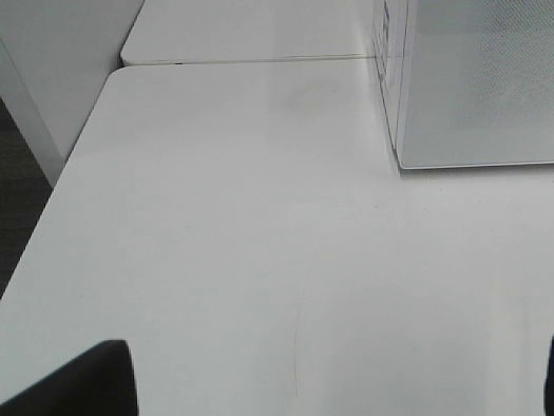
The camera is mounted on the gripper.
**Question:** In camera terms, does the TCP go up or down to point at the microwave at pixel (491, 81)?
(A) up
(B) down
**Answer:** A

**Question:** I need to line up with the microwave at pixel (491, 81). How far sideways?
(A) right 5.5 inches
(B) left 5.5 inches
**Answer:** A

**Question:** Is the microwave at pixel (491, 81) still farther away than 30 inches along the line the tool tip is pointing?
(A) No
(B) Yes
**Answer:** A

